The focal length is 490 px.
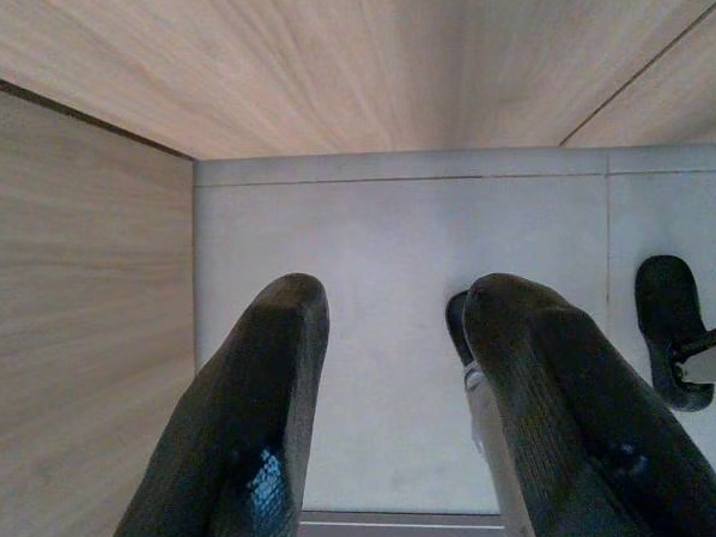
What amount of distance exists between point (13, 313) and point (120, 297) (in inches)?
5.44

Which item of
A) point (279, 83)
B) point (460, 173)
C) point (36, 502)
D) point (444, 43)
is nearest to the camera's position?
point (444, 43)

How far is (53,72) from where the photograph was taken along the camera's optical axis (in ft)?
1.189

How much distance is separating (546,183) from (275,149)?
1.204ft

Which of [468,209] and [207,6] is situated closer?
[207,6]

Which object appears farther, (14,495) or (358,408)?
(358,408)

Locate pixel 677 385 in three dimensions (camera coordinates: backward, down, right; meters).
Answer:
(-0.612, 0.150, 0.410)

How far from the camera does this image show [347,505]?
719mm

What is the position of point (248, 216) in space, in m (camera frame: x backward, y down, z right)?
(-0.714, -0.077, -0.160)

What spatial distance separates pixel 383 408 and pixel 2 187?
1.705 ft

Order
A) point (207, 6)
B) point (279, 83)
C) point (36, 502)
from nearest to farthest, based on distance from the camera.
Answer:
point (207, 6) < point (279, 83) < point (36, 502)

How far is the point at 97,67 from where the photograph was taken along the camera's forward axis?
354 mm

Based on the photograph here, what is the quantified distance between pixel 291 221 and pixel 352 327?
0.178 metres

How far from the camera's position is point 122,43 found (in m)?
0.316

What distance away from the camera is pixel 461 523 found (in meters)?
0.693

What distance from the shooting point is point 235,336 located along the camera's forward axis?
7.2 cm

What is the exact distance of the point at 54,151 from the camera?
44.5 cm

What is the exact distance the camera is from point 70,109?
0.461 m

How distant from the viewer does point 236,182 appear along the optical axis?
0.713m

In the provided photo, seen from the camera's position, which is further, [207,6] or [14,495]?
[14,495]

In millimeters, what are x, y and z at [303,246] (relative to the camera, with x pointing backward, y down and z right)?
(-705, -33, -79)

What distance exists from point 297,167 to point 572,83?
0.404 metres

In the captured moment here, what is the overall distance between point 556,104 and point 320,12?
27.3 cm
